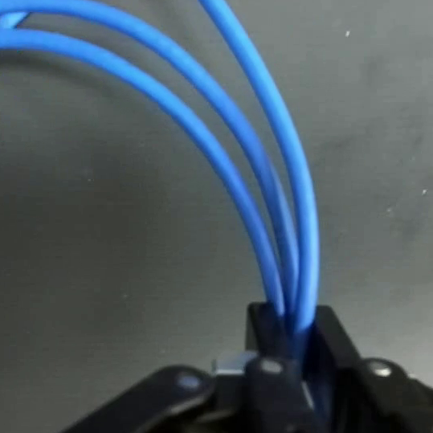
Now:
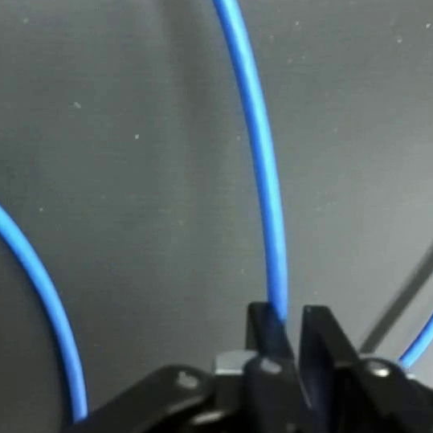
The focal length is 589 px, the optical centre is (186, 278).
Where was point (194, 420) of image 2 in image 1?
on the gripper
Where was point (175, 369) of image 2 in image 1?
on the gripper
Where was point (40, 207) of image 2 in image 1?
out of view
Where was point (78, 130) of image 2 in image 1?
out of view
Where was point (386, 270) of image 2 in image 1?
out of view
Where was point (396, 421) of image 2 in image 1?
on the gripper
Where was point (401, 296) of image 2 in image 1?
out of view
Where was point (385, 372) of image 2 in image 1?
on the gripper
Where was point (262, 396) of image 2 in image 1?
on the gripper
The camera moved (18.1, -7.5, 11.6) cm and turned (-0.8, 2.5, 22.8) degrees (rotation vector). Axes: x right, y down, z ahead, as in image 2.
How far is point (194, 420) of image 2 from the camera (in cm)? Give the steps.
Match in image 1: it moves with the camera, so can't triangulate
Depth ≈ 11.6 cm
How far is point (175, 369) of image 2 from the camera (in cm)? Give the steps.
Match in image 1: it moves with the camera, so can't triangulate
Depth ≈ 12.3 cm
